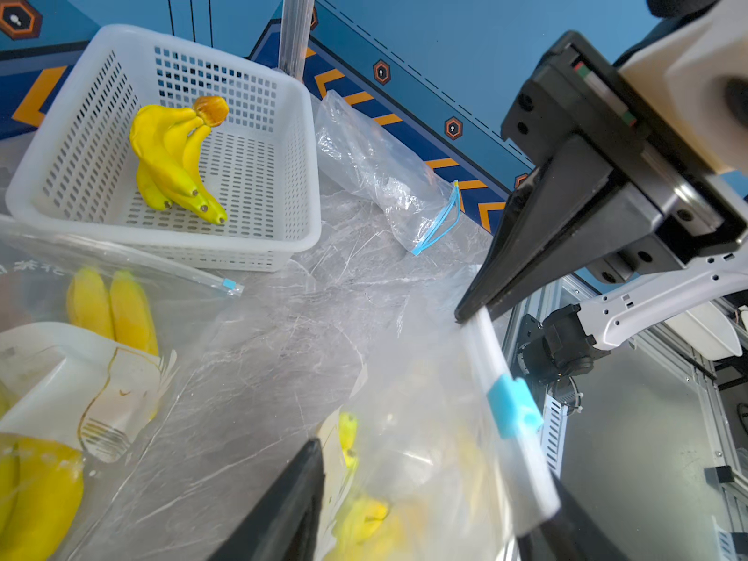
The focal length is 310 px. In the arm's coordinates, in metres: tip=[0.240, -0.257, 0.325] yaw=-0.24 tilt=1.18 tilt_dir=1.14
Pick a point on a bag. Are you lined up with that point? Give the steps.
Bag: pixel (61, 419)
Going straight down, the gripper lands at: (290, 515)
Gap right in the picture ≈ -0.166 m
Gap up in the picture ≈ 0.039 m
Picture right, in the arm's axes = (cos(yaw), sin(yaw)) = (cos(-0.24), sin(-0.24)) = (0.971, -0.238)
Picture up, in the arm's axes = (-sin(yaw), cos(yaw)) = (0.238, 0.971)
Move = gap right · picture right + gap up · picture up = -0.166 · (0.971, -0.238) + 0.039 · (0.238, 0.971) = (-0.152, 0.077) m
Goal = tip + move = (0.240, -0.257) + (-0.152, 0.077) = (0.088, -0.180) m
Distance to move = √((-0.152)² + 0.077²) = 0.170 m
Lined up (within 0.02 m)? 0.170 ≥ 0.02, so no
